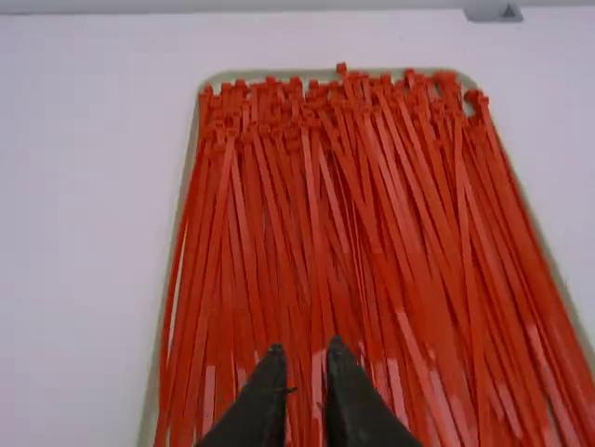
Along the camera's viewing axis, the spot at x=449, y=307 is 9.1 in out.
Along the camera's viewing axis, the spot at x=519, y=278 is 9.5 in out.
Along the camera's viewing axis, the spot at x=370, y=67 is 14.6 in out.
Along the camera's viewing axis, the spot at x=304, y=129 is 11.7 in out.
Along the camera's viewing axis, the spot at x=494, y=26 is 16.4 in out.
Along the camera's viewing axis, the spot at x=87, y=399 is 8.2 in out.
